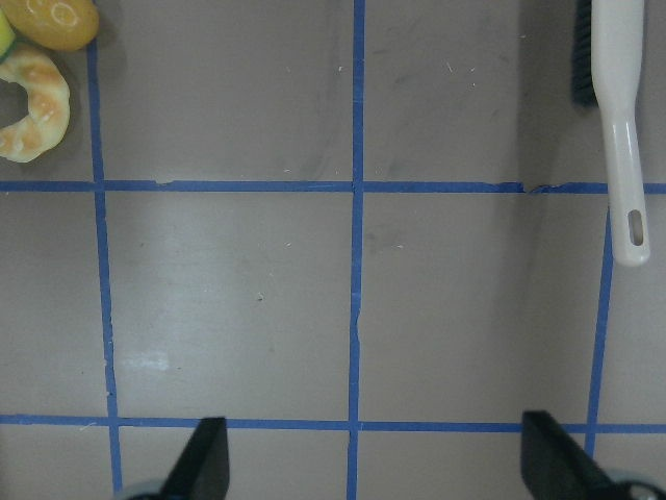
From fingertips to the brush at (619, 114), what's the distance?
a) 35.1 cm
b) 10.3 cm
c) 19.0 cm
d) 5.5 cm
a

